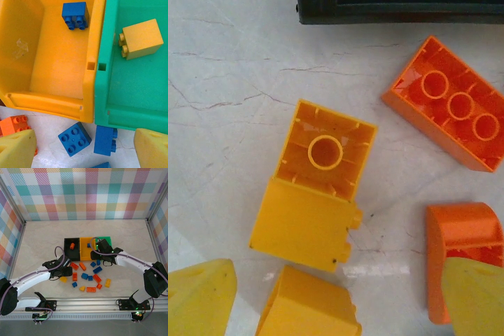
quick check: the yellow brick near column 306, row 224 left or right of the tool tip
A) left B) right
A) left
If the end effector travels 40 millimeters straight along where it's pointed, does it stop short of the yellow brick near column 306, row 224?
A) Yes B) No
B) No
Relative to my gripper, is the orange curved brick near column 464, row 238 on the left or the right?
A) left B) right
B) right
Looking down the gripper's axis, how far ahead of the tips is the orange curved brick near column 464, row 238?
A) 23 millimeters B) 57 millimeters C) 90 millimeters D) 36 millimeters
D) 36 millimeters
